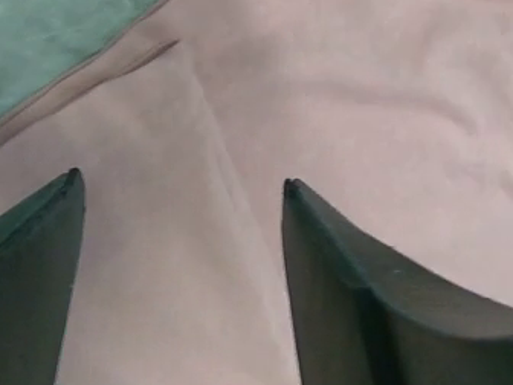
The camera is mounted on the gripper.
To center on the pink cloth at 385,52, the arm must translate right.
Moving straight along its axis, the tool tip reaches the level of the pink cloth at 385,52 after 13.3 cm.
